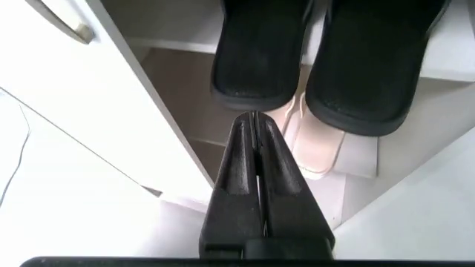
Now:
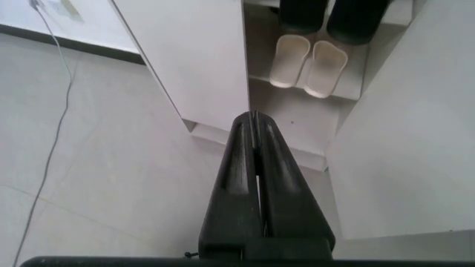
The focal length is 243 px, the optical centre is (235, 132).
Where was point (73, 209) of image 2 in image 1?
out of view
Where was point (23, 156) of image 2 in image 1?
out of view
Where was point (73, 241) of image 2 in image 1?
out of view
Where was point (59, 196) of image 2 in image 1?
out of view
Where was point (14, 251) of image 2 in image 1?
out of view
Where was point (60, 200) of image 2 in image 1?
out of view
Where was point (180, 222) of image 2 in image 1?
out of view
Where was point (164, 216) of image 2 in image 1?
out of view
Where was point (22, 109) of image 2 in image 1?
out of view
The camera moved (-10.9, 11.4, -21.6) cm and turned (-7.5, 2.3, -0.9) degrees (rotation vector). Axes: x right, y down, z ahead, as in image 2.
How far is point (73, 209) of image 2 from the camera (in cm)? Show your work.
Match in image 1: out of view, so can't triangulate
Estimated depth ≈ 99.5 cm
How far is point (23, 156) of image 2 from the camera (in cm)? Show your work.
Match in image 1: out of view, so can't triangulate
Estimated depth ≈ 112.0 cm
